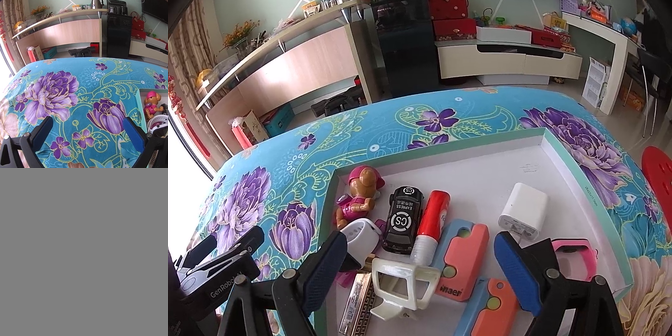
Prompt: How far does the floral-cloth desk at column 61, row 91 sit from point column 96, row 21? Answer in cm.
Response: about 122.0 centimetres

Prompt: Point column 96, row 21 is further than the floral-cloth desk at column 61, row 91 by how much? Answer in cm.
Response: about 73.6 centimetres

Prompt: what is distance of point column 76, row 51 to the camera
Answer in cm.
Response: about 116.1 centimetres

